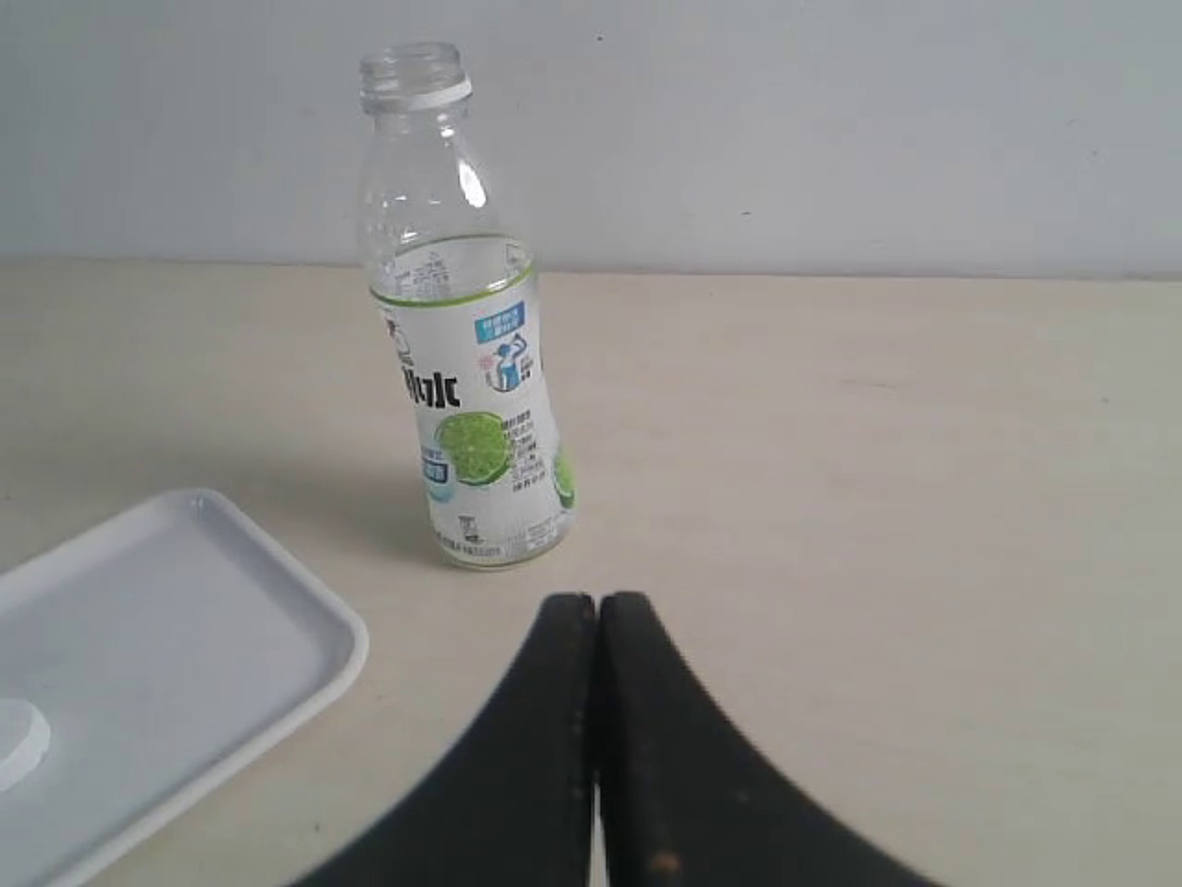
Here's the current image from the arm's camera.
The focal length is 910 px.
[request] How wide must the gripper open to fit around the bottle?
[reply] 0.064 metres
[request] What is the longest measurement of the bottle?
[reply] 0.230 metres
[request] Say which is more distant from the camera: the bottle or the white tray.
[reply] the white tray
